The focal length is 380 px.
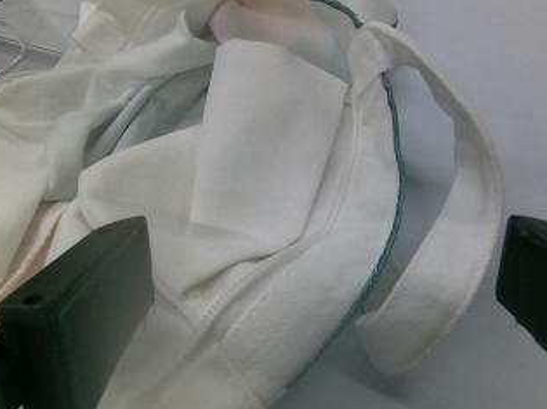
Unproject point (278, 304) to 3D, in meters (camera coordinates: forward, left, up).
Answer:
(0.118, -0.002, -0.031)

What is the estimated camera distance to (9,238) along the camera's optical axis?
190mm

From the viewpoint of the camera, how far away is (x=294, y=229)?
0.165 meters

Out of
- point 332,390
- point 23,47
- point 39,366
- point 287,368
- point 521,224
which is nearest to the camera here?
point 39,366

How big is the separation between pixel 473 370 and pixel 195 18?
23.3 centimetres

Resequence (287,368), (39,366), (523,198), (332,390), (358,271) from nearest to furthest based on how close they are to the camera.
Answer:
(39,366), (287,368), (358,271), (332,390), (523,198)

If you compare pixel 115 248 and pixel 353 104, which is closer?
pixel 115 248

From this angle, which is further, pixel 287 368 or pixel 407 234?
pixel 407 234

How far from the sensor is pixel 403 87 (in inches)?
9.44

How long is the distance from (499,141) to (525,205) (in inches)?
1.66

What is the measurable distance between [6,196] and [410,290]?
20.0cm

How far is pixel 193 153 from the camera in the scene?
0.191 meters

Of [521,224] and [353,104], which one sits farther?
[353,104]

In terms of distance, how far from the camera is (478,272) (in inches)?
5.01

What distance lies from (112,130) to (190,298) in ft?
0.527

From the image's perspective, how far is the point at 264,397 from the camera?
10.8 centimetres

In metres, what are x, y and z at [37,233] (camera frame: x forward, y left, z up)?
(0.197, 0.120, -0.015)

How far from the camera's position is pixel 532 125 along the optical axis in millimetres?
201

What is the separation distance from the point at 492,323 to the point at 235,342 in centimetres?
11.4

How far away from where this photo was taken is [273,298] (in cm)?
11.9

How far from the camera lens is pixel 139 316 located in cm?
8.9

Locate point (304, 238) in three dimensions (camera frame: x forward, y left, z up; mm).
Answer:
(160, -13, -14)

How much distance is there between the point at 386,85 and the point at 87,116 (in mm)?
172
